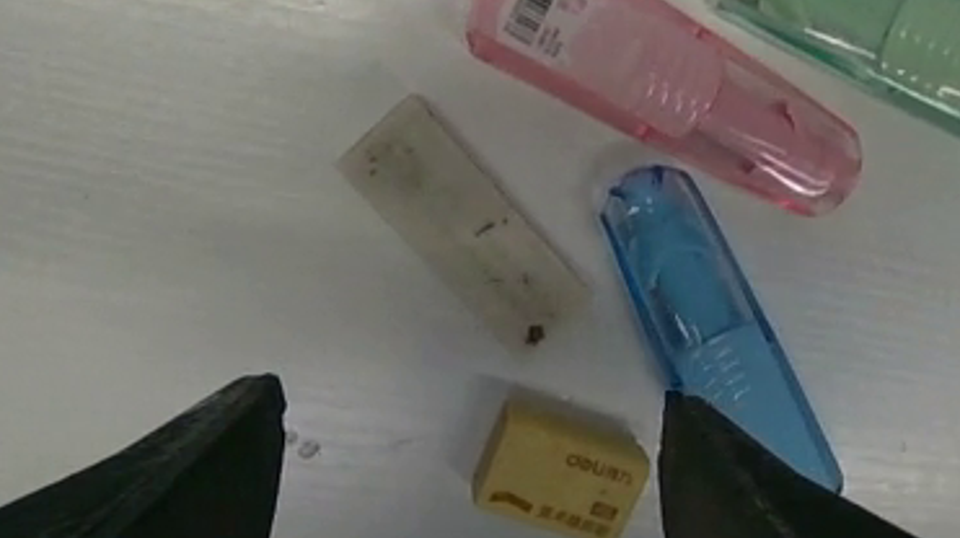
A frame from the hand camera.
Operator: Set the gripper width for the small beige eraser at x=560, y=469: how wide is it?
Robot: It measures about 3 cm.
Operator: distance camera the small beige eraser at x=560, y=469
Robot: Somewhere near 21 cm.
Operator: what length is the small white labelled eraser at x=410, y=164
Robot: About 5 cm, I think.
